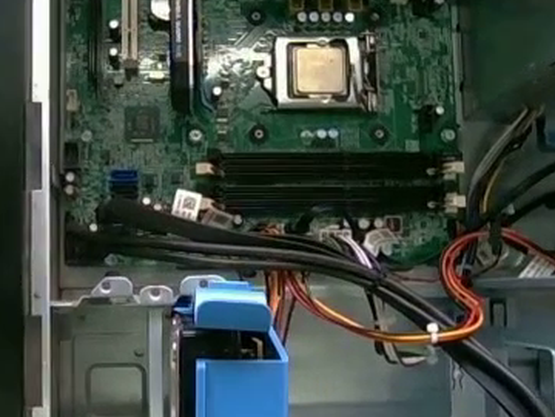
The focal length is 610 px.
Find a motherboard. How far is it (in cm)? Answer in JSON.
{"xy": [259, 27], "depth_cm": 38.1}
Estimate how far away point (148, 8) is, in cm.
37.6
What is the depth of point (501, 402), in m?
0.274
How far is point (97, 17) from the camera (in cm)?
37.4
